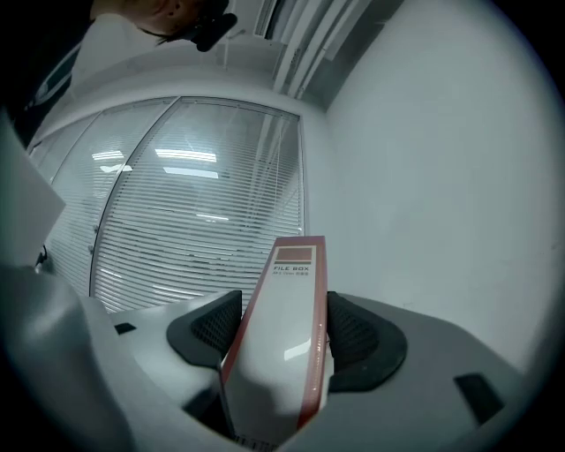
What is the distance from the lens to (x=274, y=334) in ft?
0.23

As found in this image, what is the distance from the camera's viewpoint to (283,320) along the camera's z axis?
7.6cm

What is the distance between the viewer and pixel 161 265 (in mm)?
443

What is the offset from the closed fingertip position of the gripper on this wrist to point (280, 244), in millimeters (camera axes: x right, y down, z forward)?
(4, -36, 13)

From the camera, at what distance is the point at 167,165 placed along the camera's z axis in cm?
55.3

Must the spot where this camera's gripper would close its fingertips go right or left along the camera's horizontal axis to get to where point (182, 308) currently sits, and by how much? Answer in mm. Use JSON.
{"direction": "left", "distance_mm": 43}

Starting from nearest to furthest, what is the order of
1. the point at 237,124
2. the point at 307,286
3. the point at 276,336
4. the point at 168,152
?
the point at 276,336 → the point at 307,286 → the point at 168,152 → the point at 237,124

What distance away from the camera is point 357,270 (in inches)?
24.95

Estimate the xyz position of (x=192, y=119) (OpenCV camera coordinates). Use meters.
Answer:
(-0.647, -0.758, 0.685)

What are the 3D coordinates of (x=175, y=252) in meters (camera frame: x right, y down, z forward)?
(-0.466, 0.111, 0.479)

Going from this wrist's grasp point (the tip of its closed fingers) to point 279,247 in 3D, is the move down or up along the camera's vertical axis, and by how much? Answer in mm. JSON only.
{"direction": "up", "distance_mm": 34}

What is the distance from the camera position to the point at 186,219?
0.53 meters

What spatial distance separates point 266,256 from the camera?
23.98 inches

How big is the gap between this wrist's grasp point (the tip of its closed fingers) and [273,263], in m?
0.02

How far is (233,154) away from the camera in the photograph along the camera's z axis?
0.71 metres

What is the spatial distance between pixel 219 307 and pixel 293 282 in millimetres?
54

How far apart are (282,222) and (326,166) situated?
0.53 meters

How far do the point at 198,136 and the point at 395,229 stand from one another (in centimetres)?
118.4

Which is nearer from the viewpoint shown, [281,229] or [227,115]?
[281,229]

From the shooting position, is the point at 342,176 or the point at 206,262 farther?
the point at 342,176

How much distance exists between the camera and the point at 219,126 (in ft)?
2.41

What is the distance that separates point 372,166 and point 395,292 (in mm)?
623

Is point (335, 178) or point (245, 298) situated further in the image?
point (335, 178)

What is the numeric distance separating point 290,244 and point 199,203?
62.0 cm

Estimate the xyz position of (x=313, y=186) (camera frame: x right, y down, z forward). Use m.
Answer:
(0.181, -0.236, 0.764)

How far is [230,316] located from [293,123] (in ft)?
4.36

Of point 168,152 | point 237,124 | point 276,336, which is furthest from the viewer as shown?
point 237,124
